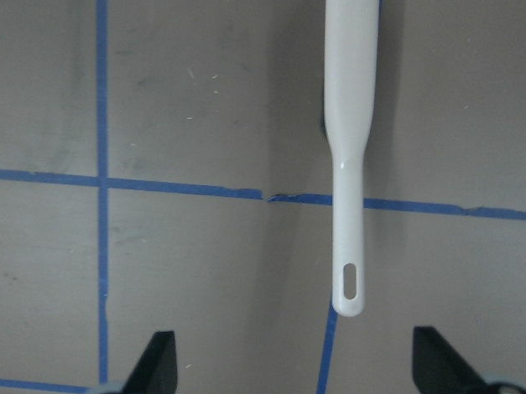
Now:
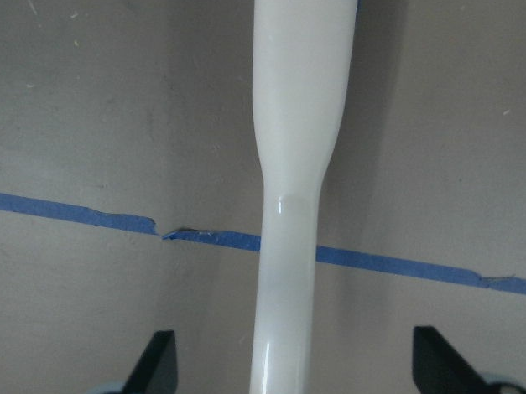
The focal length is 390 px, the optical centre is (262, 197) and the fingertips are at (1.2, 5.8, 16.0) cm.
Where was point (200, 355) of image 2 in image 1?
[291, 275]
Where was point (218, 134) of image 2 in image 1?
[298, 135]
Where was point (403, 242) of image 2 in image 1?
[412, 191]
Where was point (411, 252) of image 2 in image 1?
[418, 197]
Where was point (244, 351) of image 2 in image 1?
[319, 270]
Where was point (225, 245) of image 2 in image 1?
[304, 202]
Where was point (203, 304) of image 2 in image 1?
[292, 241]
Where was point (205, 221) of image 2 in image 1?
[292, 188]
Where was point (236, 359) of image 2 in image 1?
[313, 275]
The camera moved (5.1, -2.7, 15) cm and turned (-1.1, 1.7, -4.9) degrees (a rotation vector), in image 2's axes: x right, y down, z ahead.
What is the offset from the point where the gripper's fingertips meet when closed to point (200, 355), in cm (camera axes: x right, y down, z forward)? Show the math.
Match in image 1: (291, 275)
Lens distortion: small
Without the rotation = (291, 275) rotated by (1.1, -1.7, 4.9) degrees = (273, 269)
Parallax in y = 269 − 355 = -86 px
Pixels from centre = 269 − 197 = 72 px
Depth = (focal length × move down − pixels from centre × move ahead) / parallax = (390 × (-2.7) − 72 × 15) / (-86) = (-1053 − 1080) / (-86) = -2133 / (-86) = 24.8 cm
Right of the camera = (x − centre x) × depth / focal length = (200 − 262) × 24.8 / 390 = -3.9 cm
Down from the camera = (y − centre y) × depth / focal length = (355 − 197) × 24.8 / 390 = 10.0 cm
Offset = (right, down, depth) − fingertips = (-3.9, 10.0, 24.8) − (1.2, 5.8, 16.0) = (-5.1, 4.2, 8.8) cm
Would closing now pinch that exact spot? no
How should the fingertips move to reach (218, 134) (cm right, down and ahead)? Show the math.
Match in image 1: (298, 135)
Lens distortion: small
Without the rotation = (298, 135) rotated by (1.1, -1.7, 4.9) degrees = (292, 130)
Parallax in x = 292 − 218 = 74 px
Pixels from centre = 292 − 262 = 30 px
Depth = (focal length × move right − pixels from centre × move ahead) / parallax = (390 × 5.1 − 30 × 15) / 74 = (1989 − 450) / 74 = 1539 / 74 = 20.8 cm
Right of the camera = (x − centre x) × depth / focal length = (218 − 262) × 20.8 / 390 = -2.3 cm
Down from the camera = (y − centre y) × depth / focal length = (134 − 197) × 20.8 / 390 = -3.4 cm
Offset = (right, down, depth) − fingertips = (-2.3, -3.4, 20.8) − (1.2, 5.8, 16.0) = (-3.5, -9.2, 4.8) cm
Would closing now pinch that exact spot? no
